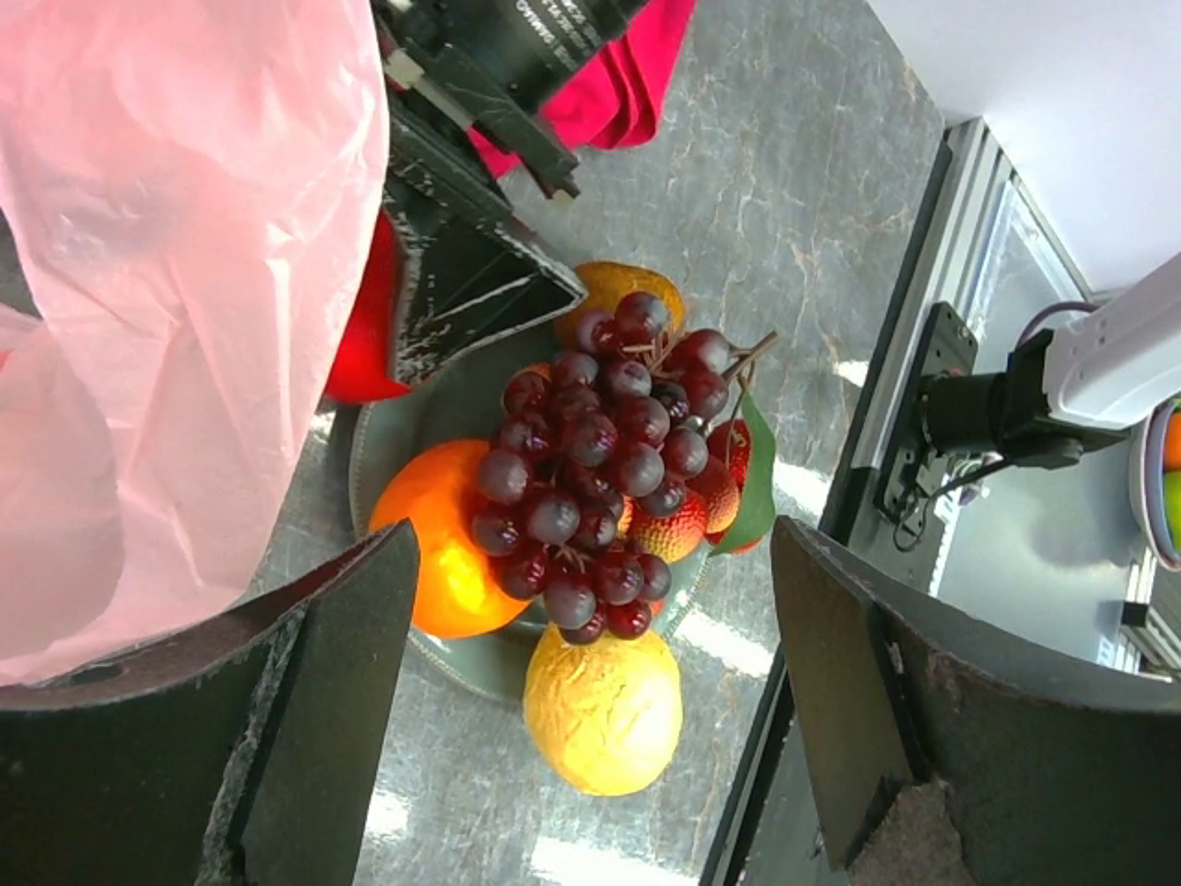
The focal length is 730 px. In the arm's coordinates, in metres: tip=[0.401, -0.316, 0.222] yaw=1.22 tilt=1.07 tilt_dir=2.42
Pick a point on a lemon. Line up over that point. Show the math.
Lemon: pixel (604, 715)
Where the gripper would land: (340, 521)
Gap right in the picture ≈ 0.089 m
Gap up in the picture ≈ -0.080 m
Picture right, in the arm's axes = (cos(yaw), sin(yaw)) = (cos(1.22), sin(1.22)) = (0.344, 0.939)
Picture up, in the arm's axes = (-sin(yaw), cos(yaw)) = (-0.939, 0.344)
Move = gap right × picture right + gap up × picture up = 0.089 × (0.344, 0.939) + (-0.080) × (-0.939, 0.344) = (0.106, 0.056) m
Target = tip + move = (0.401, -0.316) + (0.106, 0.056) = (0.507, -0.260) m
Length of the move = √(0.106² + 0.056²) = 0.120 m
Lined up already (within 0.02 m)? 0.120 ≥ 0.02, so no
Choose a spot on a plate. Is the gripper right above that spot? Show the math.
Plate: pixel (456, 405)
Where the gripper would land: (340, 521)
Gap right in the picture ≈ 0.050 m
Gap up in the picture ≈ 0.056 m
Picture right, in the arm's axes = (cos(yaw), sin(yaw)) = (cos(1.22), sin(1.22)) = (0.344, 0.939)
Picture up, in the arm's axes = (-sin(yaw), cos(yaw)) = (-0.939, 0.344)
Move = gap right × picture right + gap up × picture up = 0.050 × (0.344, 0.939) + 0.056 × (-0.939, 0.344) = (-0.035, 0.066) m
Target = tip + move = (0.401, -0.316) + (-0.035, 0.066) = (0.366, -0.250) m
Length of the move = √((-0.035)² + 0.066²) = 0.075 m
Lined up (within 0.02 m)? 0.075 ≥ 0.02, so no
